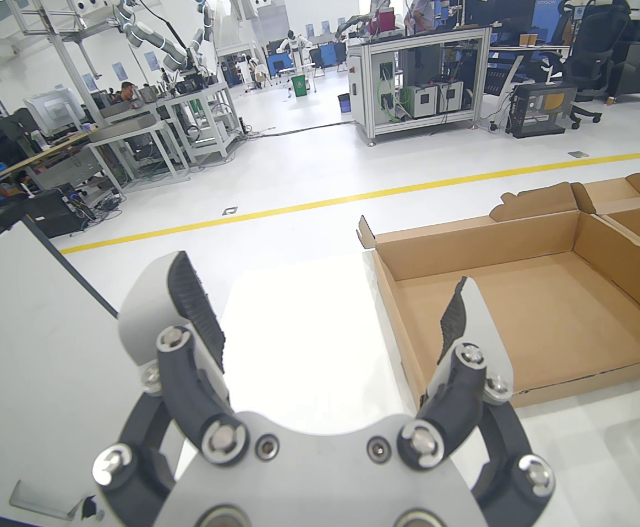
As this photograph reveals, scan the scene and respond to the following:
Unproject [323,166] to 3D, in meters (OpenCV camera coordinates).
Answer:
(0.034, -0.973, 2.626)

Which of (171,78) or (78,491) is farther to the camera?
(171,78)

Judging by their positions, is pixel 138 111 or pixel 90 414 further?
pixel 138 111

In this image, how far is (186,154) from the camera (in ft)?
11.44

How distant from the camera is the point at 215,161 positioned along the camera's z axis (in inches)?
134.56

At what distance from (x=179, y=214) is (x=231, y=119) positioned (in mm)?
2077

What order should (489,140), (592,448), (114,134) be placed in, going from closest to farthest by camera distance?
(592,448) → (489,140) → (114,134)

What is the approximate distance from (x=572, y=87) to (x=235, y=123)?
13.032 ft

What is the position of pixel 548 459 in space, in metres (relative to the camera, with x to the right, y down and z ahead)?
(0.203, 0.175, 0.211)

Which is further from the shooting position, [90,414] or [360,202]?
[360,202]

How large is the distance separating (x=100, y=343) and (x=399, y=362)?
0.54 metres

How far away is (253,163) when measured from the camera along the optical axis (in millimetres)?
3081

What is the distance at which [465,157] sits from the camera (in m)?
2.23

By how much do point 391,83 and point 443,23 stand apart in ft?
3.05

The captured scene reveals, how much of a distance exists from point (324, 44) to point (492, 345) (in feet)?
23.89

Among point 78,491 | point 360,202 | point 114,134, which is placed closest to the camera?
point 78,491

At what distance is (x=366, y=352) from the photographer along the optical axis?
334mm

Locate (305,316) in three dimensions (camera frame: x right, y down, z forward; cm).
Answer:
(-2.1, 7.9, 39.1)

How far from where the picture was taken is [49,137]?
271.1 cm

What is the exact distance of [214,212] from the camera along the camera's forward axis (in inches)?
91.30

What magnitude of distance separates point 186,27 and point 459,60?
13.493 feet

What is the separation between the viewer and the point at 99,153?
2966 millimetres

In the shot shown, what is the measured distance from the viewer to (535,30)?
7.437 feet
